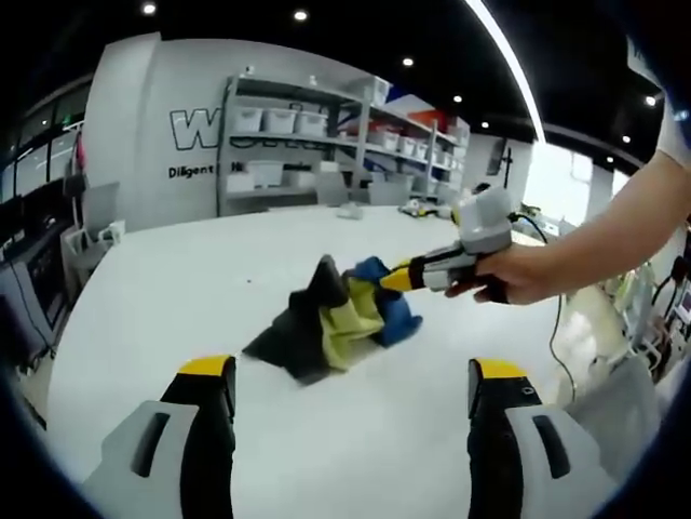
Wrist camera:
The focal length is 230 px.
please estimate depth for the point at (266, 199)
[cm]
247.2 cm

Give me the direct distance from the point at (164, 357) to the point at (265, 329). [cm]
17.5 cm

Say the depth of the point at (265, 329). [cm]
33.6 cm

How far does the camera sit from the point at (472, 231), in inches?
9.3 in

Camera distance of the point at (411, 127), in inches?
126.4 in

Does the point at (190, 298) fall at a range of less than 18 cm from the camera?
nope

